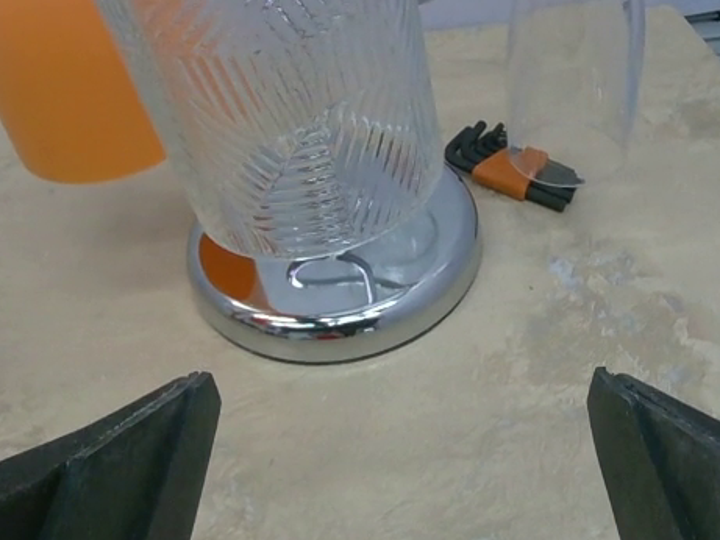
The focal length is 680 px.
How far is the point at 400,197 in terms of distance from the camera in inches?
9.64

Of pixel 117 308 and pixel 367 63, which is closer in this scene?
pixel 367 63

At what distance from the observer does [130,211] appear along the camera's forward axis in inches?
15.49

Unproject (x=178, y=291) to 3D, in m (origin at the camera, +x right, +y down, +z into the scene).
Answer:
(-0.089, 0.010, 0.345)

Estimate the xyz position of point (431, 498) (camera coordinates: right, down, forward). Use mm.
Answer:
(27, 85, 253)

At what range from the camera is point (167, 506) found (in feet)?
0.395

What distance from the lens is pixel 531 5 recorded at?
258mm

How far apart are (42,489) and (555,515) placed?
0.664 ft

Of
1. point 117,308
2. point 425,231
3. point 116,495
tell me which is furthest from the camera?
point 117,308

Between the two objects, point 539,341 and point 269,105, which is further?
point 539,341

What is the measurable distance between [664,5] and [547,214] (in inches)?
10.15

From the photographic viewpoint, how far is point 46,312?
346mm

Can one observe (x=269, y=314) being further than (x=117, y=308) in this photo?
No

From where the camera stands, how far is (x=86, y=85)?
0.259m

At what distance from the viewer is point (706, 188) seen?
13.76 inches

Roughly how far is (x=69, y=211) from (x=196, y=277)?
0.120 meters

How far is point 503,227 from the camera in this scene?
0.348 meters

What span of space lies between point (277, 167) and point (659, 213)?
0.218 metres

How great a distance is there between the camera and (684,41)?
1.484 ft

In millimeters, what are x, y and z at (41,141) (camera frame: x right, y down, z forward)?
(-125, -51, 276)

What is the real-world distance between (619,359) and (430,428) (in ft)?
0.284

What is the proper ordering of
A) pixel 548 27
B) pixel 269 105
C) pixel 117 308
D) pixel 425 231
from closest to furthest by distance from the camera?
pixel 269 105
pixel 548 27
pixel 425 231
pixel 117 308

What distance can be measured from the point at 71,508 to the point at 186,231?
299mm
